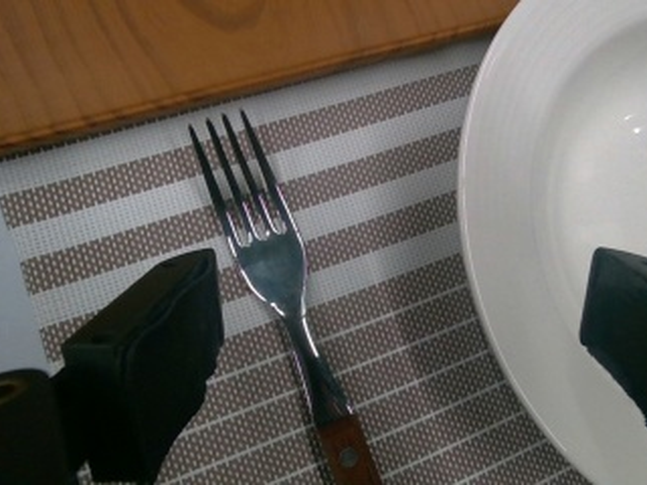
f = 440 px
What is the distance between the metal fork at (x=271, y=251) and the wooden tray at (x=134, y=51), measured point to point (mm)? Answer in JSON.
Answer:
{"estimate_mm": 84}
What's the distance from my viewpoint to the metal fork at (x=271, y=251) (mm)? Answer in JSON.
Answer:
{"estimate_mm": 154}
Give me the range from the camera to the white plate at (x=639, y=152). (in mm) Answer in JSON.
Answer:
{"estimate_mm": 165}
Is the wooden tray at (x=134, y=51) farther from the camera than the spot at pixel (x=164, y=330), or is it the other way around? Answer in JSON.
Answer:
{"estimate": "wooden tray at (x=134, y=51)"}
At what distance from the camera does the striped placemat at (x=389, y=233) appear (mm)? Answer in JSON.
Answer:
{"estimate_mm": 160}
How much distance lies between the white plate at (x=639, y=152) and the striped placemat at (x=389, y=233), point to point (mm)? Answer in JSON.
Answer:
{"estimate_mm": 107}
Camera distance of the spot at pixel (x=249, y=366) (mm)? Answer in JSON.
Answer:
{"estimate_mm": 151}
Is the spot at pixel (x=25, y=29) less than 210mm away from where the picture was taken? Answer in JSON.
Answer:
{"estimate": true}
